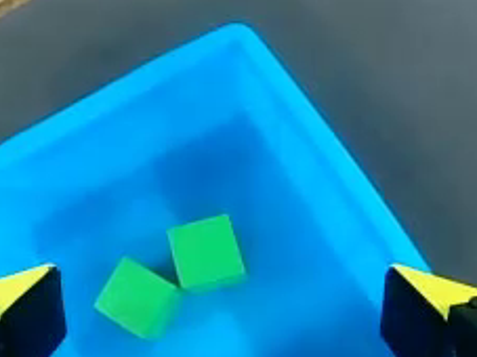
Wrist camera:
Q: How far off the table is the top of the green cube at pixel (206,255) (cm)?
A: It reaches 3.7 centimetres.
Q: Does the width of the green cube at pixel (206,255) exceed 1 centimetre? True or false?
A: true
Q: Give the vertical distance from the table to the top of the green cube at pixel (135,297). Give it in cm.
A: It reaches 3.6 centimetres.
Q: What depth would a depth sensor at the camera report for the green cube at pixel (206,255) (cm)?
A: Looks like 19.4 centimetres.
